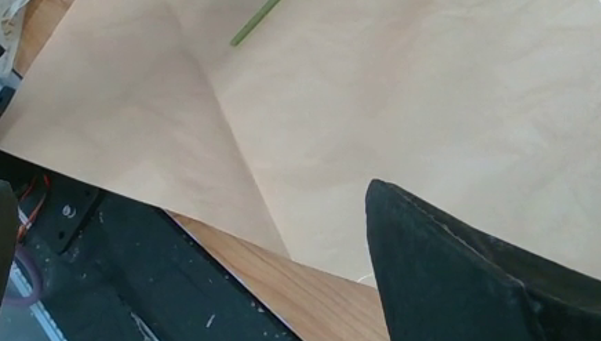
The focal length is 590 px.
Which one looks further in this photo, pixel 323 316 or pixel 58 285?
pixel 58 285

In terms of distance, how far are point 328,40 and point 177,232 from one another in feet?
0.531

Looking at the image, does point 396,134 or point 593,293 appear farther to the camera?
point 396,134

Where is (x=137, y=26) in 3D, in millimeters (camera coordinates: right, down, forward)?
(-133, -117, 461)

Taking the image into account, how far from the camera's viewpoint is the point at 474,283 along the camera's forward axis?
0.323 feet

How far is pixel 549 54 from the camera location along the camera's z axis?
1.030ft

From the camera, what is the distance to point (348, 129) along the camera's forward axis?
1.177ft

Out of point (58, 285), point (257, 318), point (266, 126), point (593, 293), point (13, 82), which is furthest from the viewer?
point (13, 82)

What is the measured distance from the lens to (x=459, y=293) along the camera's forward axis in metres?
0.104

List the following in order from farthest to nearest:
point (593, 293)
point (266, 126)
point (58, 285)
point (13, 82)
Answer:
point (13, 82) → point (58, 285) → point (266, 126) → point (593, 293)

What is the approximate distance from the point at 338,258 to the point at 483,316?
24.7cm

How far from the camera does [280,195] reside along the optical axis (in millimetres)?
370

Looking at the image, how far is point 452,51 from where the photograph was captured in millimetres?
339

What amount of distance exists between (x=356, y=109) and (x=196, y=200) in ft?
0.388

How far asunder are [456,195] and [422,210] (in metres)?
0.204

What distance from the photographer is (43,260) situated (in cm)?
44.8

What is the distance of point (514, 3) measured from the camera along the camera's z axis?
12.92 inches

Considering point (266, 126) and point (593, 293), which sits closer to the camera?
point (593, 293)

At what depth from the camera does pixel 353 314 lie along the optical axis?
1.086ft

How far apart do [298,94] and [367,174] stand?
0.073m

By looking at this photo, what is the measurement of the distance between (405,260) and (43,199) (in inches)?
15.95

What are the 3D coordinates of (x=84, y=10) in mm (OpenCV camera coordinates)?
(-181, -135, 468)

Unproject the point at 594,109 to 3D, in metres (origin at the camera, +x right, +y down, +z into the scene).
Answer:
(0.134, -0.029, 0.300)
